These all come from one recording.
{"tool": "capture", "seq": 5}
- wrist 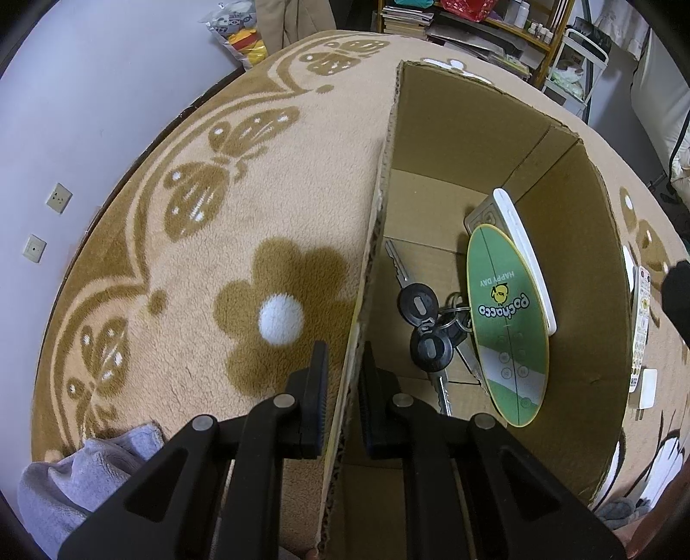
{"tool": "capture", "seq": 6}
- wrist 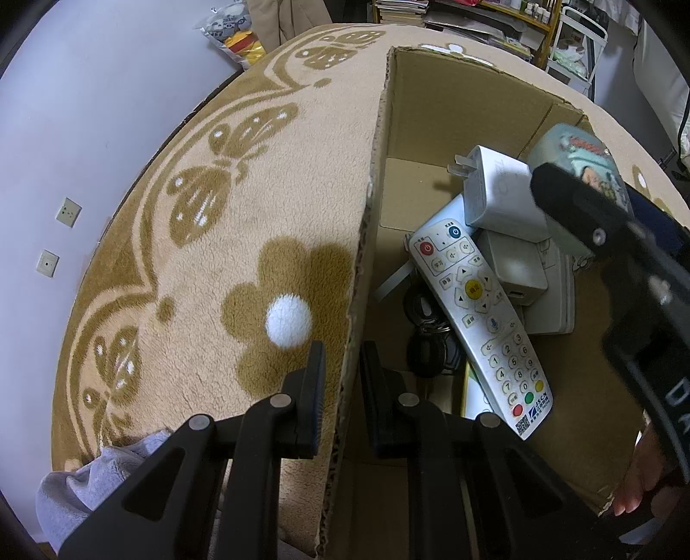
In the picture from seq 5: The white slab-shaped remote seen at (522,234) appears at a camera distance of 15 cm.
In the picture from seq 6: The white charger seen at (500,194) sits 13 cm from the camera.
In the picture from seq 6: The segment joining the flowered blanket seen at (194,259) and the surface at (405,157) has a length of 20 cm.
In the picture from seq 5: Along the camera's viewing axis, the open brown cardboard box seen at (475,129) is 15 cm out.
